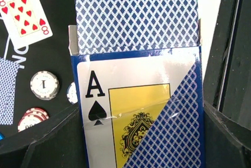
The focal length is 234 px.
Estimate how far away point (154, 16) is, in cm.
11.9
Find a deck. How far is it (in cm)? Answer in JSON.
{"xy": [143, 140], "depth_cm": 12.1}
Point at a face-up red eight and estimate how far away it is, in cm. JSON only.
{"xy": [23, 15], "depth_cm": 35.9}
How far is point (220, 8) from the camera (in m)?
0.380
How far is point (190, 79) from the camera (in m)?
0.120
